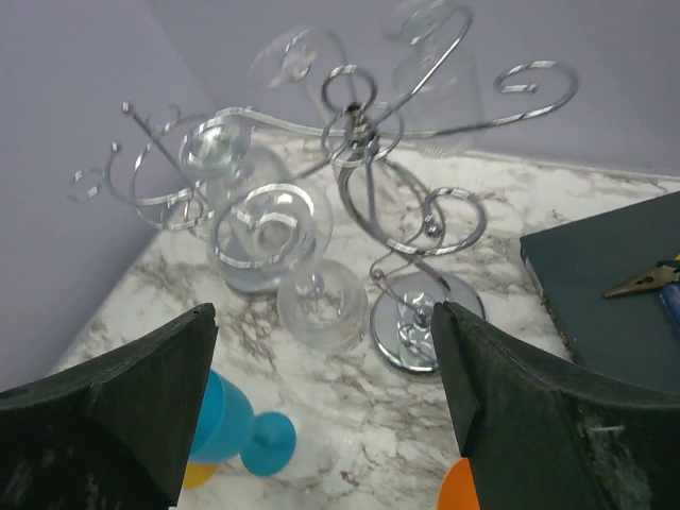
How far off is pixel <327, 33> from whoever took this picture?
607 mm.
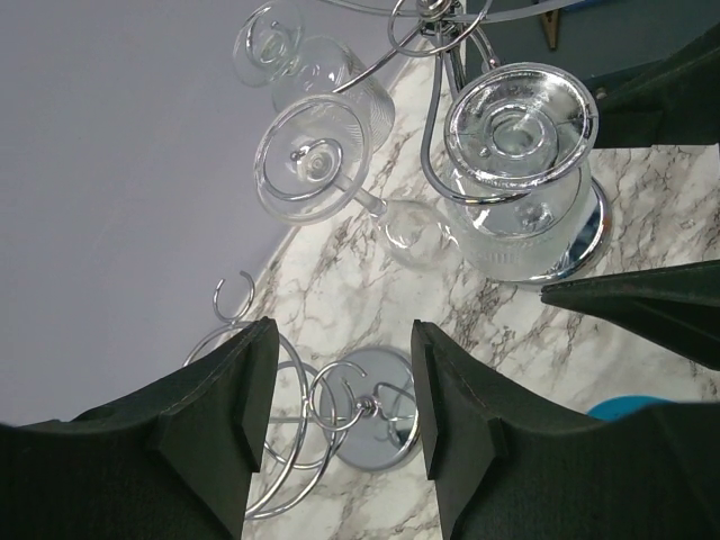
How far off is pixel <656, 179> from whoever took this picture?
446 mm.
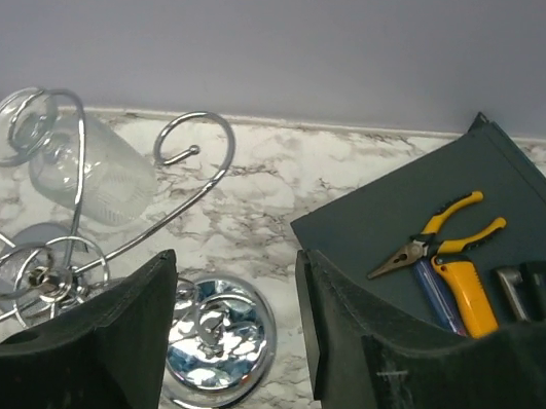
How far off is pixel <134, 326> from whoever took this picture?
91 mm.
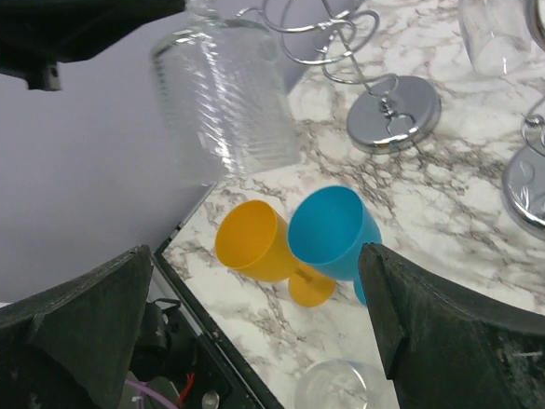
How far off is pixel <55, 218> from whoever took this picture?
650 mm.
